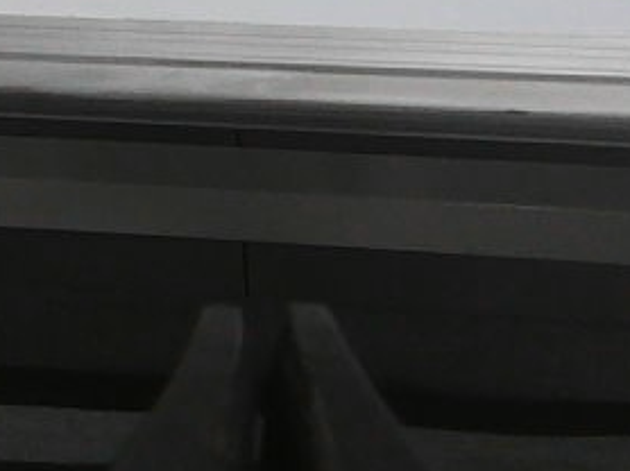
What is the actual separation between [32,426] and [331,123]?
20.6 centimetres

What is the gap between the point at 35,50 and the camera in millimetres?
245

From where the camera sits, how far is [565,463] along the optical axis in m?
0.38

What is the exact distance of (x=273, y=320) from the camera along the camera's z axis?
10.9cm

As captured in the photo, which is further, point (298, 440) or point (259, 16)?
point (259, 16)

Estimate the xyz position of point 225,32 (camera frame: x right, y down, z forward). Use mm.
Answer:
(-20, -45, 245)

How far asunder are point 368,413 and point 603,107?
0.503 feet

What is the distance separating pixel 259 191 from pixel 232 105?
0.103 ft

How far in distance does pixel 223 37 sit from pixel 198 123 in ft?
0.07

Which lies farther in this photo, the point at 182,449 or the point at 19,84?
the point at 19,84

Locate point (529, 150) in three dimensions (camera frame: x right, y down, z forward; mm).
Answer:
(46, -18, 244)

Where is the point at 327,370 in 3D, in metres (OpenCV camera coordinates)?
(0.001, 0.012, 0.100)

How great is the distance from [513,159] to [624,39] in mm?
35

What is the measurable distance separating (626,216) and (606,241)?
0.50 inches

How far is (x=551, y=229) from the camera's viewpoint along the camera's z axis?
26.7cm

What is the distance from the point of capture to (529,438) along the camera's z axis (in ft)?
1.22

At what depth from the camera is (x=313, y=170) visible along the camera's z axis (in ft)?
0.84

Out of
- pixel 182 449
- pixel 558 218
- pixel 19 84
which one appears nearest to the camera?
pixel 182 449

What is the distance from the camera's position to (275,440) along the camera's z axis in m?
0.10

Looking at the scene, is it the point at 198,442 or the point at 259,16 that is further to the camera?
the point at 259,16

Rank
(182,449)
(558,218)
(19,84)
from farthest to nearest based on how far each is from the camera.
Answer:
(558,218), (19,84), (182,449)

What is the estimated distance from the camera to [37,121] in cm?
24.8

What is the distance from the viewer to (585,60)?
0.24m
